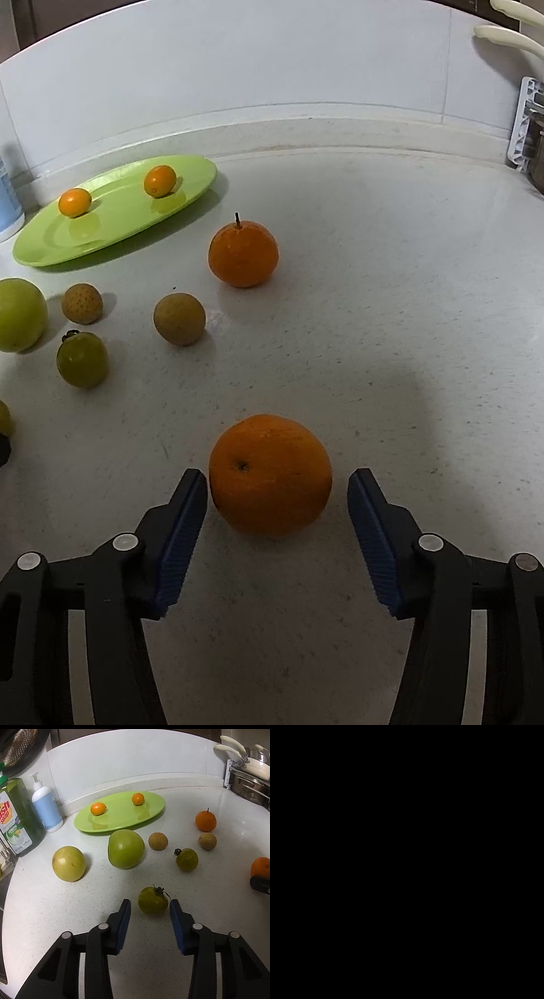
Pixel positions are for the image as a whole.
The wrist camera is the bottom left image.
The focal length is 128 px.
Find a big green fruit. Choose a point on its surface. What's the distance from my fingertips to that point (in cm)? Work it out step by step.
Where the fingertips would meet: at (149, 903), depth: about 13.1 cm
Big green fruit: at (125, 848), depth: about 14.1 cm
Ahead = object depth - fingertip depth = 14.1 - 13.1 = 1.0 cm
Right of the fingertips: about -2.7 cm
Down from the fingertips: about -5.9 cm
Total distance = sqrt(ahead^2 + right^2 + down^2) = sqrt(1.0^2 + (-2.7)^2 + (-5.9)^2) = 6.6 cm
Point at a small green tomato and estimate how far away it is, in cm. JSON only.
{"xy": [150, 902], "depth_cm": 11.4}
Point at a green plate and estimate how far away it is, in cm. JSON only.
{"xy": [151, 812], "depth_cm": 24.1}
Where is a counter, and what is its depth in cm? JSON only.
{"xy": [224, 862], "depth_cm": 16.9}
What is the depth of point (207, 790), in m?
0.41
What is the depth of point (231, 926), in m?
0.11
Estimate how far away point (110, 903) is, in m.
0.14
